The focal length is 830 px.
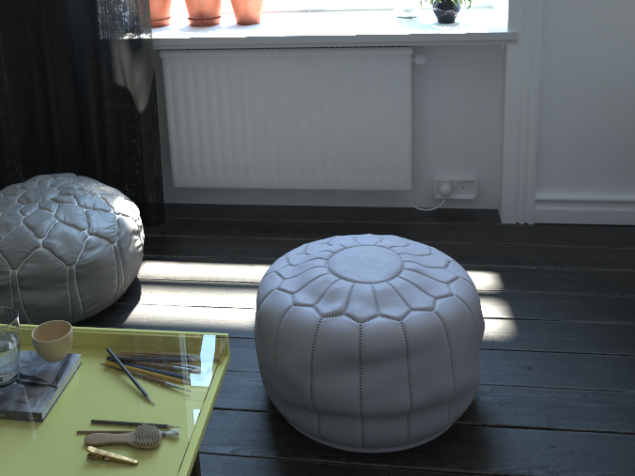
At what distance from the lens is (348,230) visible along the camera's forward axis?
3.32 m

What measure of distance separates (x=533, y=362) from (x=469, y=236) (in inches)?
32.5

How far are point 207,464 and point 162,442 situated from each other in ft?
29.9

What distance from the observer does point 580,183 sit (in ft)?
10.7

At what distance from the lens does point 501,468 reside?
212 cm

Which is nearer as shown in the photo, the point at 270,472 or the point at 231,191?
the point at 270,472

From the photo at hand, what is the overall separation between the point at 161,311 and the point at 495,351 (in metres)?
1.07

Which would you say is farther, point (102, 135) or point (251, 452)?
point (102, 135)

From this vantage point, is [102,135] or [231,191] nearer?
[102,135]

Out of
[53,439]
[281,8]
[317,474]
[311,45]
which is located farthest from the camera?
[53,439]

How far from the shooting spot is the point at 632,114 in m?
3.13

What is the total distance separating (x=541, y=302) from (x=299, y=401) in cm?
104

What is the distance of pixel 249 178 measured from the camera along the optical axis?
3.42m

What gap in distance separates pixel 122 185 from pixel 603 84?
1904 millimetres

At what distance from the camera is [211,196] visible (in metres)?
3.58

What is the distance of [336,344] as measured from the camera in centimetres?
203

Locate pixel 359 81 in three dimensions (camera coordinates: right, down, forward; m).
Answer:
(0.17, -0.61, 3.19)

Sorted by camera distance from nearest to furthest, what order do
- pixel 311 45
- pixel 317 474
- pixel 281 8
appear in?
pixel 317 474 → pixel 311 45 → pixel 281 8

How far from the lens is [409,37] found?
9.98ft

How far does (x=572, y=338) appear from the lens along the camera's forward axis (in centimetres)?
261

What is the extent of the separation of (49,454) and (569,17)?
9766 mm

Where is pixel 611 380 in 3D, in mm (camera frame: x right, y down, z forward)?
(800, 379, 2423)

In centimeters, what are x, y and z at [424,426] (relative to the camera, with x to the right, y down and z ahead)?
(25, 45, 213)
